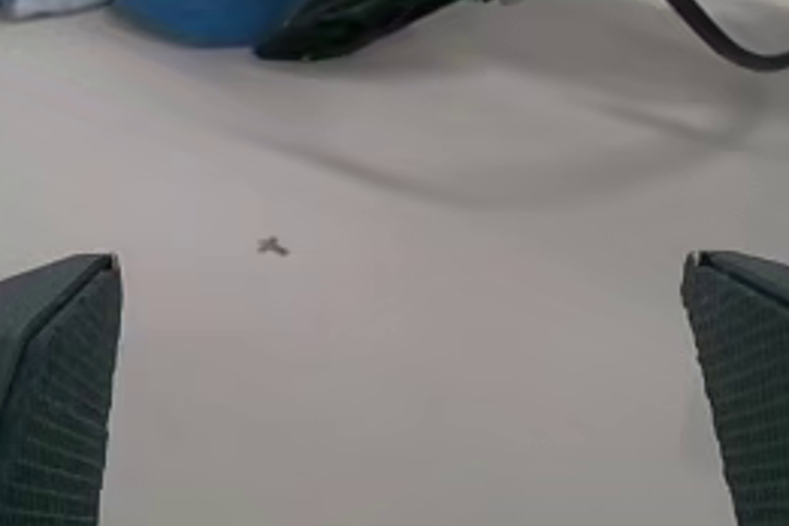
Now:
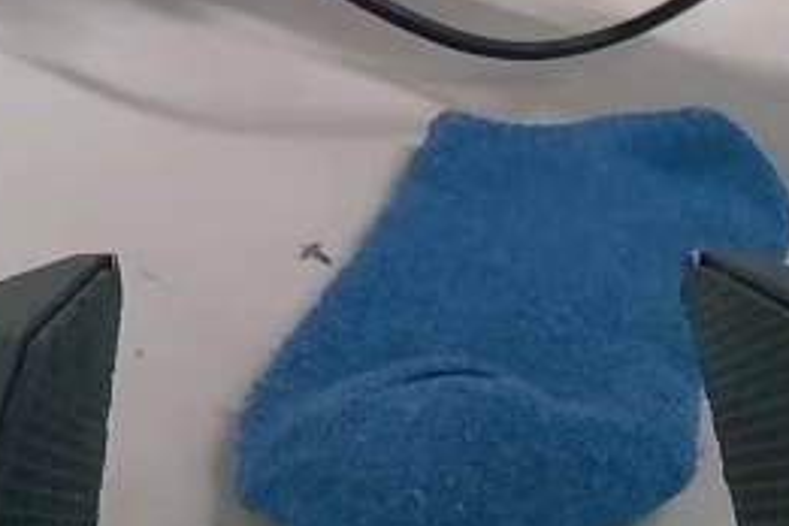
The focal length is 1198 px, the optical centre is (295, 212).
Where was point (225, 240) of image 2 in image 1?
[192, 242]
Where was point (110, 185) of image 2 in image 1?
[84, 199]
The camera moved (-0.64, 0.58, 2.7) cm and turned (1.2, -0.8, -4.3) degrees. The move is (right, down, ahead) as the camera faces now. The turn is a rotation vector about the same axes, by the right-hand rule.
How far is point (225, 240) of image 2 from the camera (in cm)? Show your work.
Match in image 1: (192, 242)
Lens distortion: small
Corrected for the turn = (192, 242) rotated by (-1.2, 0.8, 4.3) degrees = (206, 260)
Disparity in y = 260 - 240 = 20 px
Pixels from centre = 260 - 212 = 48 px
Depth = (focal length * move down - pixels from centre * move ahead) / disparity = (1198 * 0.58 - 48 * 2.7) / 20 = (694.84 - 129.6) / 20 = 565.24 / 20 = 28.3 cm
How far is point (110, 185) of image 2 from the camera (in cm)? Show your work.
Match in image 1: (84, 199)
Lens distortion: small
Corrected for the turn = (84, 199) rotated by (-1.2, 0.8, 4.3) degrees = (102, 209)
Disparity in y = 209 - 185 = 24 px
Pixels from centre = 209 - 212 = -3 px
Depth = (focal length * move down - pixels from centre * move ahead) / disparity = (1198 * 0.58 - (-3) * 2.7) / 24 = (694.84 - (-8.1)) / 24 = 702.94 / 24 = 29.3 cm
